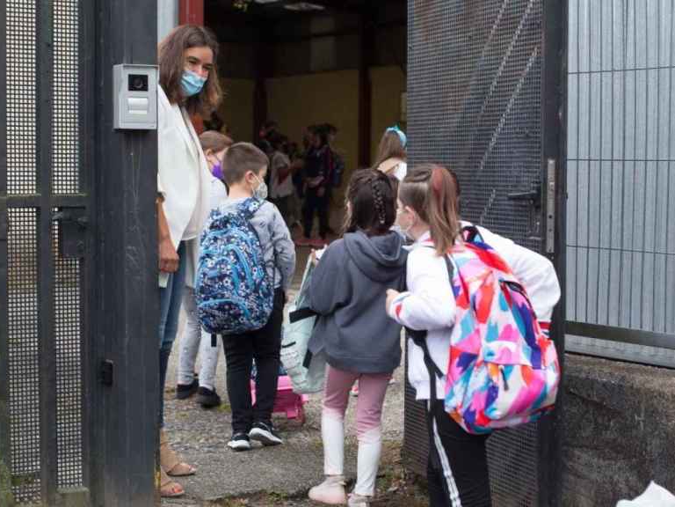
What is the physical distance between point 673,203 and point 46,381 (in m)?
2.53

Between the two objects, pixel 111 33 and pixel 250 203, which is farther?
pixel 250 203

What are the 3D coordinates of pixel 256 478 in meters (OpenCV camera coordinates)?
(-0.38, 1.05, 5.40)

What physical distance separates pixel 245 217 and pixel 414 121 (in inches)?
41.2

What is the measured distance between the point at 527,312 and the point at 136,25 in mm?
1806

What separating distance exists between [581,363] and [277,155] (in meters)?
15.8

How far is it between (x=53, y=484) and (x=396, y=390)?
3253 mm

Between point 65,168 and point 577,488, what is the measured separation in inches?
94.7

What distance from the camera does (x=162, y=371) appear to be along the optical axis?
207 inches

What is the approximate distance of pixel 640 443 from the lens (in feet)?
14.5

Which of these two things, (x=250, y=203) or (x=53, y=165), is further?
(x=250, y=203)

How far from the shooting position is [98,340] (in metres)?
4.49

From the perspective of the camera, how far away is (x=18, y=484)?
14.4 ft

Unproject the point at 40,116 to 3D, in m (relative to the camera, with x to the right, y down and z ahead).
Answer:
(-1.10, -0.51, 4.31)

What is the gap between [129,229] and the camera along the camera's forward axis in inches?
174

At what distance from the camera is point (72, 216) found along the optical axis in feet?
14.5

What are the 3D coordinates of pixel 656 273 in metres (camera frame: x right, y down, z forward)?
(1.28, 0.08, 4.67)

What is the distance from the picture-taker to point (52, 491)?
4430 millimetres

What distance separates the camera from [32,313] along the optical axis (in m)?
4.35

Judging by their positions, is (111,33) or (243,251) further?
(243,251)

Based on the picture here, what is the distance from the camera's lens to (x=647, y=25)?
4.65 m
